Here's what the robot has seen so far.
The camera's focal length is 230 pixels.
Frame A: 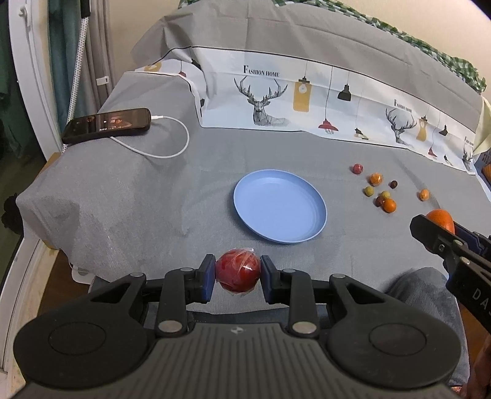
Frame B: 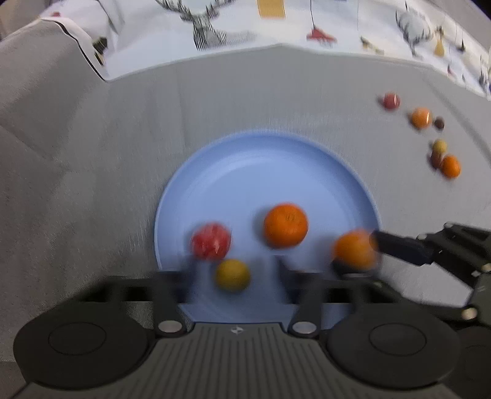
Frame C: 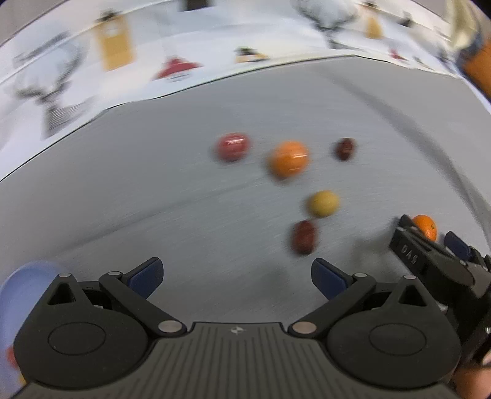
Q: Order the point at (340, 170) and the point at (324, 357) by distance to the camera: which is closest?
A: the point at (324, 357)
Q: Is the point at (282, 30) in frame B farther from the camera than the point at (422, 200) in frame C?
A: yes
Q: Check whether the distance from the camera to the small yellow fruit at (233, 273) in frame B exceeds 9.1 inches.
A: no
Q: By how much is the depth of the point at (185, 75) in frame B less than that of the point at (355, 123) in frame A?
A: 18 inches
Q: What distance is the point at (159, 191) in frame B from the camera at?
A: 8 inches
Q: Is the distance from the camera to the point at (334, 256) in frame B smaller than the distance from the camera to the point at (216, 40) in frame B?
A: yes
